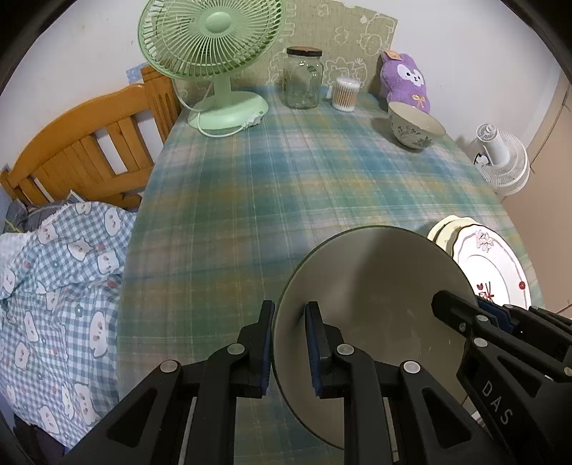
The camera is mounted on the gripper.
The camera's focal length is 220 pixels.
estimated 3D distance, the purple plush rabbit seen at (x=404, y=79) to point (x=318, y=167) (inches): 15.1
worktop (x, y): (x=250, y=186)
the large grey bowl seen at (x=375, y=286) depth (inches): 5.7
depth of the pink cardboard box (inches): can't see any pink cardboard box
